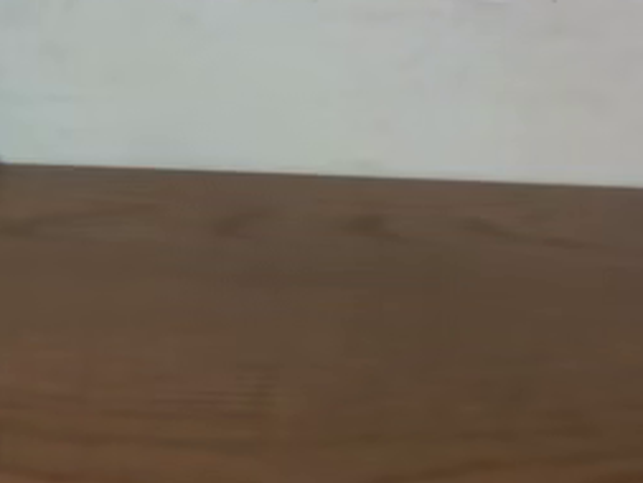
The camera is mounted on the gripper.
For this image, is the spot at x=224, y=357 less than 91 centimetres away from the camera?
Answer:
Yes
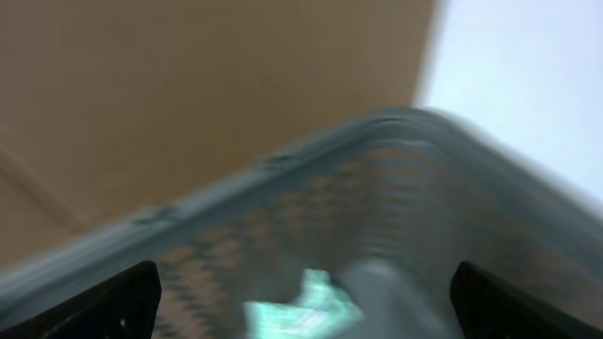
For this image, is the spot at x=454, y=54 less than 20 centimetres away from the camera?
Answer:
No
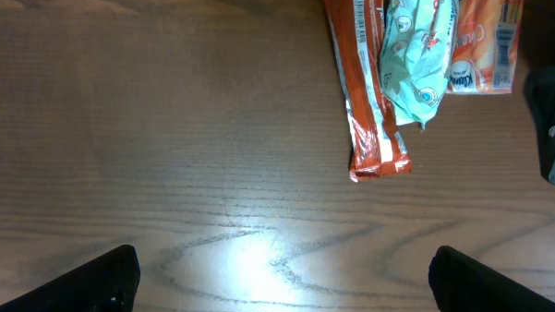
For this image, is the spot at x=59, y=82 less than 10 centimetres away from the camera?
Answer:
No
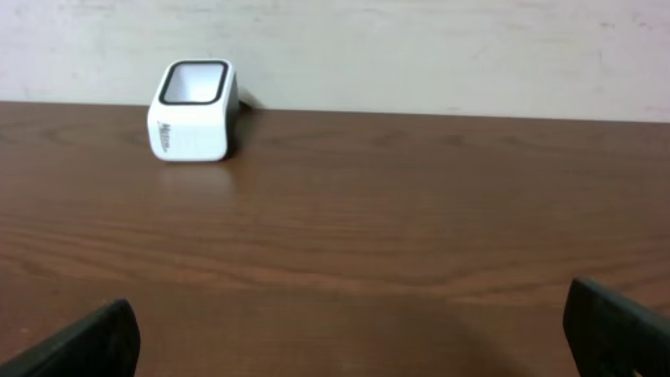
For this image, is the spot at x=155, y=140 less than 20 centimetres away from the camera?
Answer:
No
